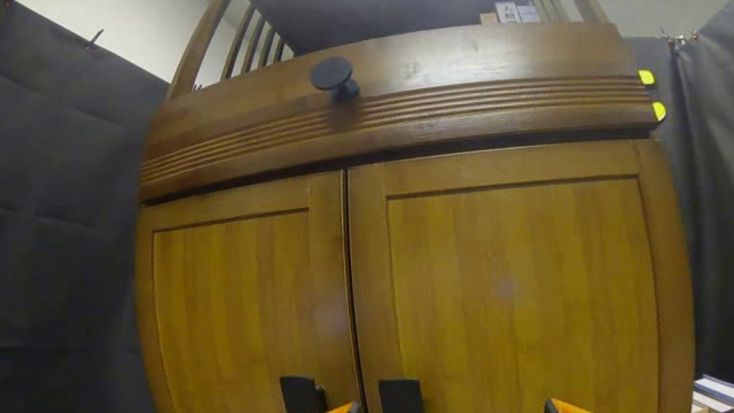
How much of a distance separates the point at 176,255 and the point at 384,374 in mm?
250

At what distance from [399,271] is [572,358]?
151 mm

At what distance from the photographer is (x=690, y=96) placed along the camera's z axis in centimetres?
74.1

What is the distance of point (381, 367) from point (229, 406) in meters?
0.172

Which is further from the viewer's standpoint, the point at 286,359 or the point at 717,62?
the point at 717,62

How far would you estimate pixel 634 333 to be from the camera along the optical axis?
0.658 feet

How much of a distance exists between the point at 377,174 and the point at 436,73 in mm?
118

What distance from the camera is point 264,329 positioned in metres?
0.298

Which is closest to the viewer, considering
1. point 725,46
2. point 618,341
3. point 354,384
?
point 618,341

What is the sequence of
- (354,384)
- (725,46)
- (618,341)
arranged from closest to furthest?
(618,341) → (354,384) → (725,46)

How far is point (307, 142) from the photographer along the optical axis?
1.065 ft

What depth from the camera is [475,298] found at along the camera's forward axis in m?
0.249

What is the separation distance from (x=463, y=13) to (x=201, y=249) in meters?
0.697

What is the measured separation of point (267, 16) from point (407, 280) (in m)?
0.698

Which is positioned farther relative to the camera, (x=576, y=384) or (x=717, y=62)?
(x=717, y=62)

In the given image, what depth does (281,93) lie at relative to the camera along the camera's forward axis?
1.171ft

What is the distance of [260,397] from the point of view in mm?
284

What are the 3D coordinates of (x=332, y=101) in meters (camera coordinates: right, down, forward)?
(-0.036, -0.110, 0.332)

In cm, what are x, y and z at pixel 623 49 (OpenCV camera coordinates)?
(23.5, -18.7, 26.7)

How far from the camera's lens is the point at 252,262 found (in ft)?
1.044

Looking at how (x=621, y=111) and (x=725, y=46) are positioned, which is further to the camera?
(x=725, y=46)

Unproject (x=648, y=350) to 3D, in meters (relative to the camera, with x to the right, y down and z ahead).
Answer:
(0.203, 0.120, 0.192)

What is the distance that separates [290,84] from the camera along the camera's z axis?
0.358 metres
